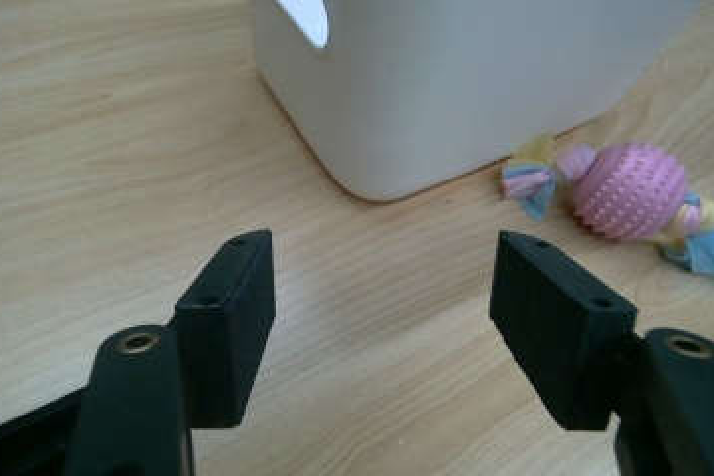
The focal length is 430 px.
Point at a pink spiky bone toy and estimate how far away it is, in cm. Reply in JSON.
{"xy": [635, 203], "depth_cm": 23.4}
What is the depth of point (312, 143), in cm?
26.1
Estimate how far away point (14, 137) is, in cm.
25.9
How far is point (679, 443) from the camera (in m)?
0.051
